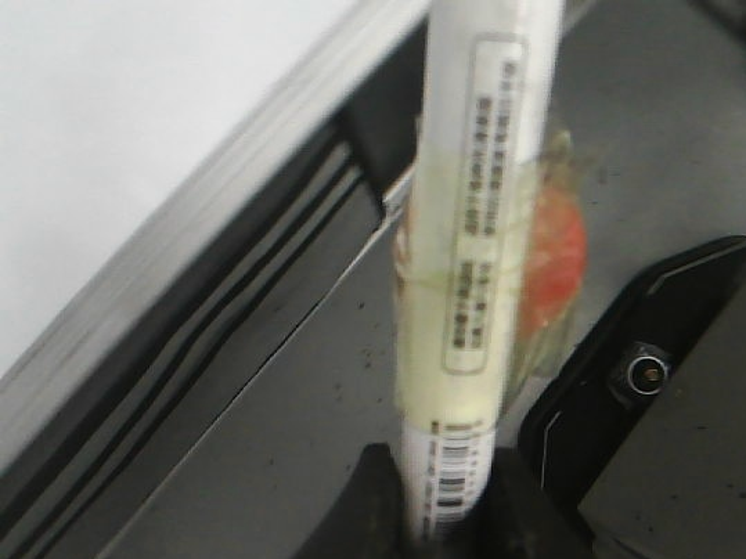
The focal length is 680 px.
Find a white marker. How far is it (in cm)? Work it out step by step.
Position in the image: (462, 242)
Endpoints: (401, 305), (516, 321)
Span in the image = sqrt((516 - 401)**2 + (321 - 305)**2) = 116 px
Physical span ~ 1.6 cm
Distance = focal length * physical span / span in the image = 680 * 1.6 / 116 = 9.4 cm
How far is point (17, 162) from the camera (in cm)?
18.6
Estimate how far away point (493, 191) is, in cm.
8.4
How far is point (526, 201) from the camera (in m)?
0.087
